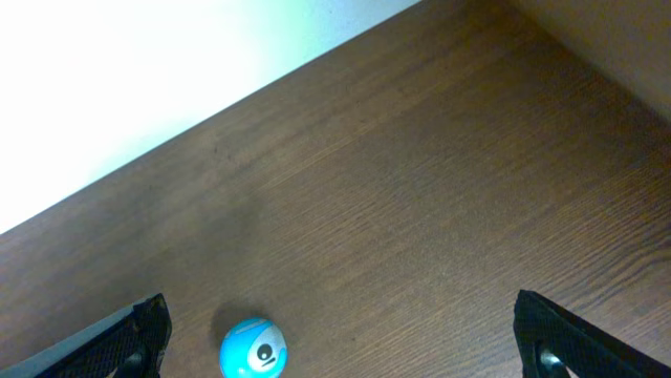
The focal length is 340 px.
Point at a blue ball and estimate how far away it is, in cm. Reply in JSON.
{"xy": [255, 353], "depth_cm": 28.1}
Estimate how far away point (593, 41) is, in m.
0.390
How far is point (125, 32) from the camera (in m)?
0.335
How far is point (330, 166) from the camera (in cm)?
40.5
